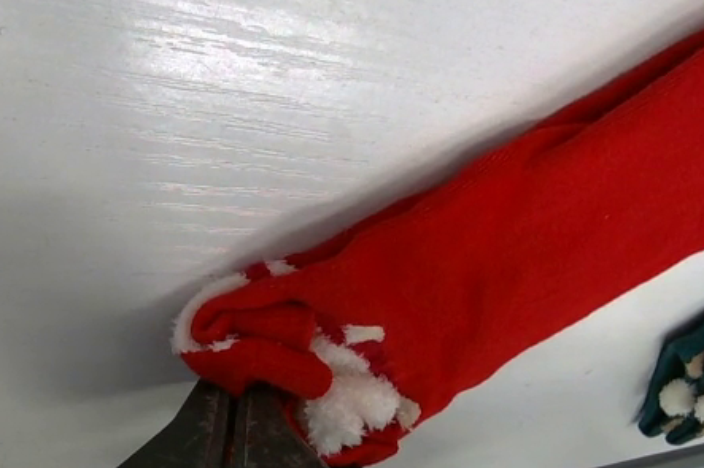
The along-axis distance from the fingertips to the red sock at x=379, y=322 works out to 0.7 cm.
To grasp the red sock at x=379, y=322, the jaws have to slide right.
